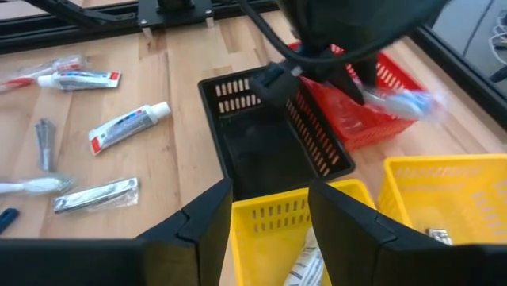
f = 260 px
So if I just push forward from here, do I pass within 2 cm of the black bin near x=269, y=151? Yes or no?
No

